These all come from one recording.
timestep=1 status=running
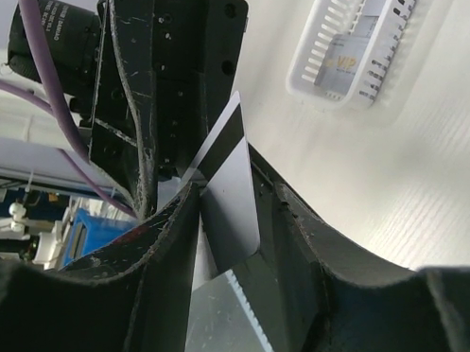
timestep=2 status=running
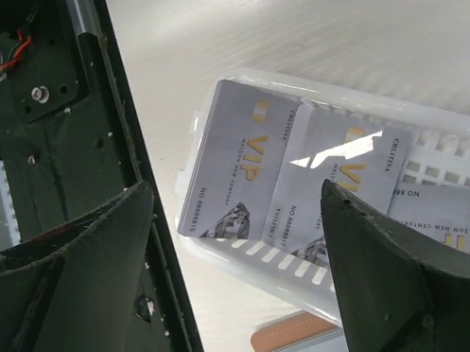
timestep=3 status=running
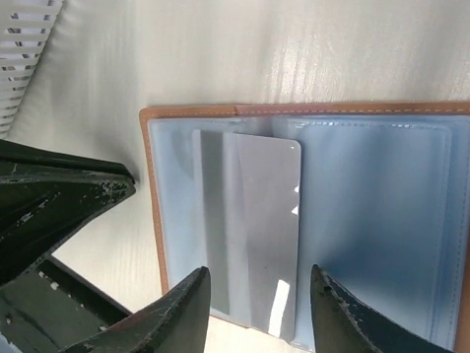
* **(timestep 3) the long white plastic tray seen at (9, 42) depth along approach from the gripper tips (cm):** 11
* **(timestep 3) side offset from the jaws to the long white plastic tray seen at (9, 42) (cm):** 13 left
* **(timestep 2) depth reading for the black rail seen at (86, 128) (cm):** 28
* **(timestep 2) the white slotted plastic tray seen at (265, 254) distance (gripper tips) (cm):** 8
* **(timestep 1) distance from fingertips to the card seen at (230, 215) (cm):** 3
